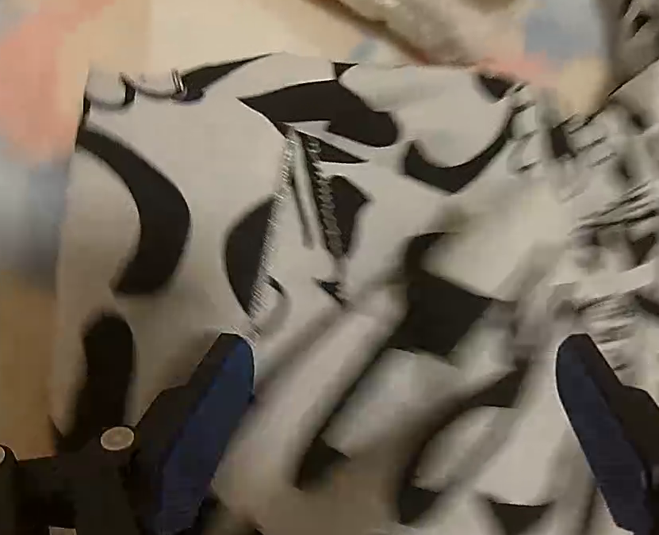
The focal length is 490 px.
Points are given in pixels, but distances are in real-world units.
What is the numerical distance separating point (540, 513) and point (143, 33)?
0.923ft

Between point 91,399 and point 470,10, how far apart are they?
0.240 metres

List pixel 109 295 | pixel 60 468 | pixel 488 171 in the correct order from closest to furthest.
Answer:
pixel 60 468, pixel 109 295, pixel 488 171

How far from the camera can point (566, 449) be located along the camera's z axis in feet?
0.666

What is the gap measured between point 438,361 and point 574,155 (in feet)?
0.476

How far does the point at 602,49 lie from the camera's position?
32.1 cm

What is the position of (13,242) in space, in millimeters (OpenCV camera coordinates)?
(-120, -6, 157)

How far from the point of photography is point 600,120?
25.9cm

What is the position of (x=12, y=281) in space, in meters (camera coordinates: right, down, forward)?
(-0.120, 0.009, 0.157)

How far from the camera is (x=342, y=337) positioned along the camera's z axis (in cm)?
17.7

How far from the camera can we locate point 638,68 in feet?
0.980

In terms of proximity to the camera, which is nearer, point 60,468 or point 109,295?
point 60,468

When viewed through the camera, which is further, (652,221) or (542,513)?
(652,221)

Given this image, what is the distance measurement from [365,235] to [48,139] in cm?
13.4

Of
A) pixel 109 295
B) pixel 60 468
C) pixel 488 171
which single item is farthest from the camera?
pixel 488 171

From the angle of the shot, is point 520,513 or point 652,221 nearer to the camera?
point 520,513

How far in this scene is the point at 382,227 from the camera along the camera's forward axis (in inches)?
7.58

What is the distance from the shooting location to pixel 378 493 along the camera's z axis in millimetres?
169

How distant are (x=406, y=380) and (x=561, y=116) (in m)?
0.171

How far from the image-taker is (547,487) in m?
0.195

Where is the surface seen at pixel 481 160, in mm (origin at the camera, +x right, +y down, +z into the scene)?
(71, -50, 217)

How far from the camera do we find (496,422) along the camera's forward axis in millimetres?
193
